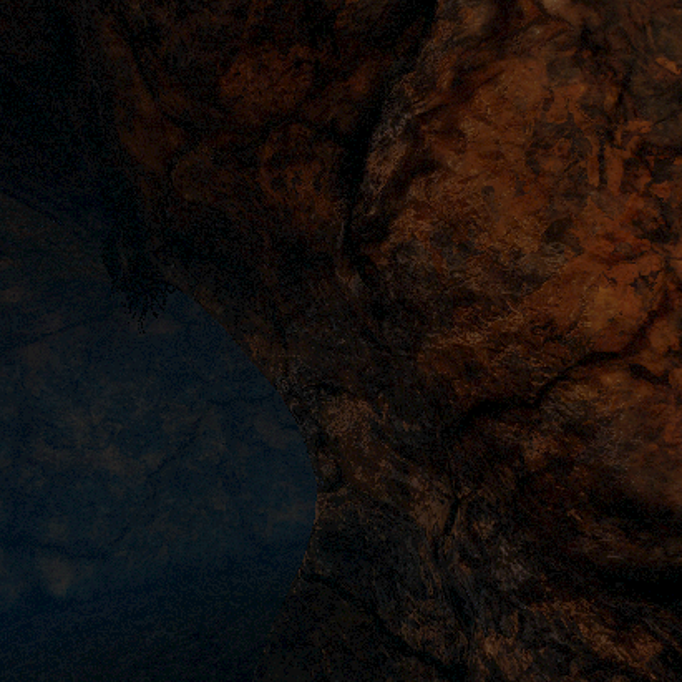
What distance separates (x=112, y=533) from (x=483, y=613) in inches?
291

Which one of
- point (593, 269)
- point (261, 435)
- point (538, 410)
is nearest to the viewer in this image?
point (593, 269)

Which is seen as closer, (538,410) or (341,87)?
(538,410)

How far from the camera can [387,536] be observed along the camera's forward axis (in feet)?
12.1

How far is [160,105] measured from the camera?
2.35 meters

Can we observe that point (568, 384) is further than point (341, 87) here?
No

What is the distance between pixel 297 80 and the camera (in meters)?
1.95

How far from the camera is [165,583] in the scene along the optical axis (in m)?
7.69

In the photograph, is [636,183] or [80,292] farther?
[80,292]

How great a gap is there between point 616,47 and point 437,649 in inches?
112

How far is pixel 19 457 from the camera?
795cm

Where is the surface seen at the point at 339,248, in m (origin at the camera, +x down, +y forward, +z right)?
(-0.39, 2.19, -0.02)

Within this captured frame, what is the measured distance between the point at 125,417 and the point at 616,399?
8529 mm

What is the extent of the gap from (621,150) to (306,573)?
3.37 metres

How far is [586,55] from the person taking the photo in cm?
156

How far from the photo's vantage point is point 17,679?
5.09 metres

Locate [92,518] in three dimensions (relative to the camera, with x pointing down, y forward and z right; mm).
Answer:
(2824, 8271, -4002)

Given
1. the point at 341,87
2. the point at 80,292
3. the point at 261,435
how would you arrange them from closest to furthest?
the point at 341,87, the point at 80,292, the point at 261,435

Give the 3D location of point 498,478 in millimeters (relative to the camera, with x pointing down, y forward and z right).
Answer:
(462, 1971, 521)

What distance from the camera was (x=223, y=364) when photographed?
9570mm

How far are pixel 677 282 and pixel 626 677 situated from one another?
1.25 metres

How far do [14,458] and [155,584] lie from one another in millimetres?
2932

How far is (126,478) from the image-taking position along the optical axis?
28.4ft
